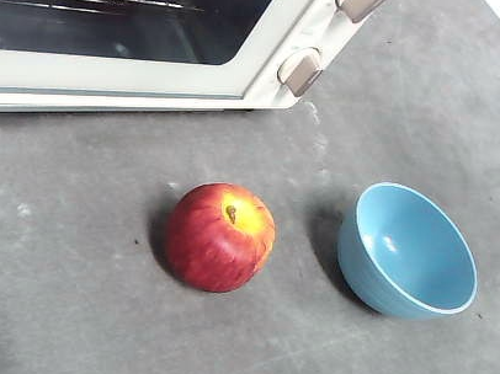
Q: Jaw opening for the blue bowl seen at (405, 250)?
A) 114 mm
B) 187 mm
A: A)
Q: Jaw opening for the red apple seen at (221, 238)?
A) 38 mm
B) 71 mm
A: B)
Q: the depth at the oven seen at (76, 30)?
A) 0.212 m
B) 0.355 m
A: B)
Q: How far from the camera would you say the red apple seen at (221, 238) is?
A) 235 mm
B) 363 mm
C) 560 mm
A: B)
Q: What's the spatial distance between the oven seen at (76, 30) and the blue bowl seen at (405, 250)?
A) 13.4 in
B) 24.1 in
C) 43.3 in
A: A)
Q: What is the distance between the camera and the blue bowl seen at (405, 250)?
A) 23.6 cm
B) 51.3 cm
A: B)
